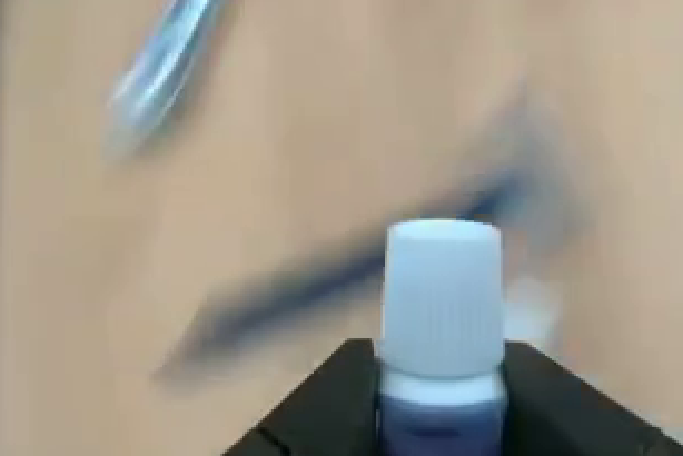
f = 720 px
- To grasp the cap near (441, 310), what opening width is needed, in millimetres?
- 16 millimetres.
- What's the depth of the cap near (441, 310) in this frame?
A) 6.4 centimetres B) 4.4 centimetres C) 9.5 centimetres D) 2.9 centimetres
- C
